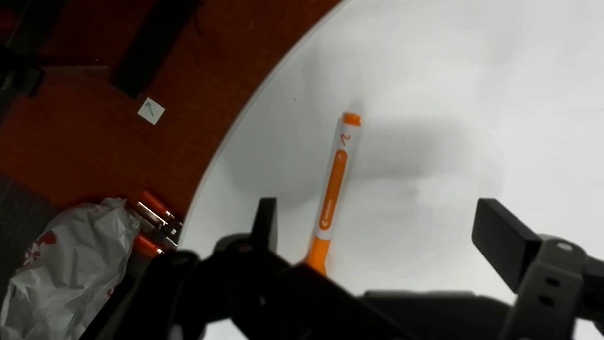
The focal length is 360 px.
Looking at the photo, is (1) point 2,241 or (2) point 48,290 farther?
(1) point 2,241

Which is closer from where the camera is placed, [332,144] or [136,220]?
[332,144]

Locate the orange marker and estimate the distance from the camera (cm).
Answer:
(335, 186), 21.9 cm

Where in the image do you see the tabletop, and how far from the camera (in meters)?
[432,65], 0.203 meters

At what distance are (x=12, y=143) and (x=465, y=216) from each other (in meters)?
1.35

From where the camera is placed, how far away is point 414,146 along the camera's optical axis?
0.22m

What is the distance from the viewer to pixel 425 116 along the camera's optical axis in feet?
0.69

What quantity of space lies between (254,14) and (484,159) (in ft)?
3.02

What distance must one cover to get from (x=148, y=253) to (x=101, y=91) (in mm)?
539

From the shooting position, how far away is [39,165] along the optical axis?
1.16 metres

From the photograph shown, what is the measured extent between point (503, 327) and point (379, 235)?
0.527 feet

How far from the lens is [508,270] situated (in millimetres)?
132

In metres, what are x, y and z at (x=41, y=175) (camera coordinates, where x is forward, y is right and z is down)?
(1.172, -0.831, 0.018)

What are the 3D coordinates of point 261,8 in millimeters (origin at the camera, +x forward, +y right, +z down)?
(996, -111, -441)

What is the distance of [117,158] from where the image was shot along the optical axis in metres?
1.14

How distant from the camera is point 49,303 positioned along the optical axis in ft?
3.37

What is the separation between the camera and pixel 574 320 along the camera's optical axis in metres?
0.08

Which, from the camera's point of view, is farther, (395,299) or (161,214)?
(161,214)

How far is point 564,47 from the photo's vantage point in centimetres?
20.0
